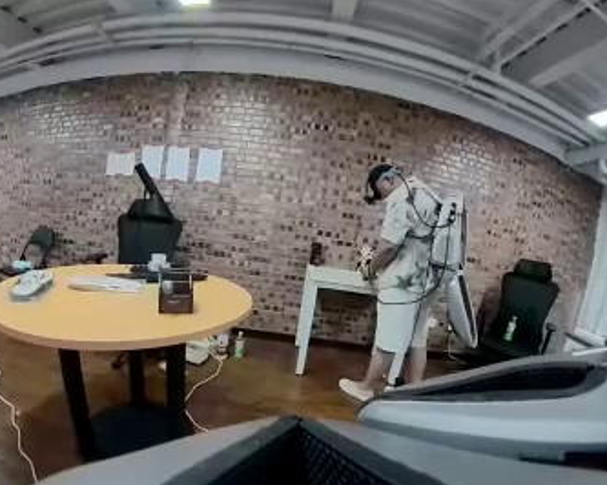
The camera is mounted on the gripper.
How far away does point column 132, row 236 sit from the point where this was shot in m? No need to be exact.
About 2.0 m.
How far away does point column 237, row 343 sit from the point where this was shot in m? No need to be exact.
About 2.0 m.
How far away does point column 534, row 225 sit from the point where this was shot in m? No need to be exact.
About 2.6 m.
